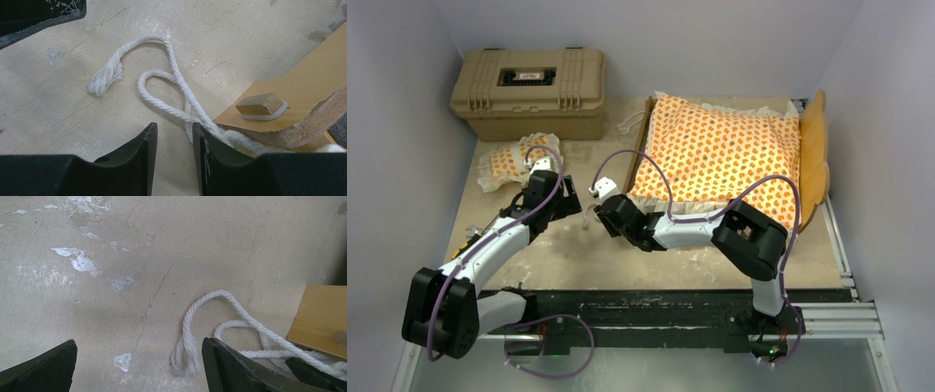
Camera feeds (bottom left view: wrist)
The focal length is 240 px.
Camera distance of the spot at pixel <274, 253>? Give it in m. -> Roughly 0.244 m from the viewpoint.
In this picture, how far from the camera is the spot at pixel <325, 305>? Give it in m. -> That's 0.230 m.
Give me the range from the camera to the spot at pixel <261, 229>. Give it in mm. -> About 239 mm from the camera.
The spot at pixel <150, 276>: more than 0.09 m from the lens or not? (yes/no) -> yes
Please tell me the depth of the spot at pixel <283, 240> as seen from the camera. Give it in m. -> 0.247 m from the camera.
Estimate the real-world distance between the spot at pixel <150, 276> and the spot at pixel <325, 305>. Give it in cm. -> About 16.3 cm, straight-line.
